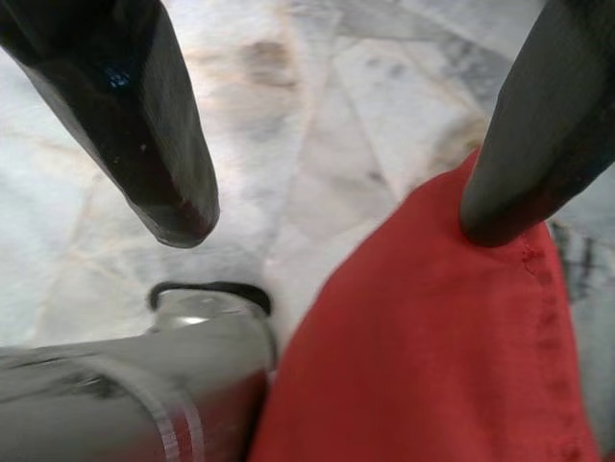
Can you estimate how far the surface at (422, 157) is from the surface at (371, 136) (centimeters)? 10.3 cm
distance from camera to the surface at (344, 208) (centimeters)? 66.3 cm
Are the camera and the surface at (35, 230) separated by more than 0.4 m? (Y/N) Y
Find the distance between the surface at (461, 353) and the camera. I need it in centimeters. 8.4 cm
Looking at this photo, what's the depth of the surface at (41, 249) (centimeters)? 57.6 cm
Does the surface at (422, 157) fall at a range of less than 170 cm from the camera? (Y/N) Y
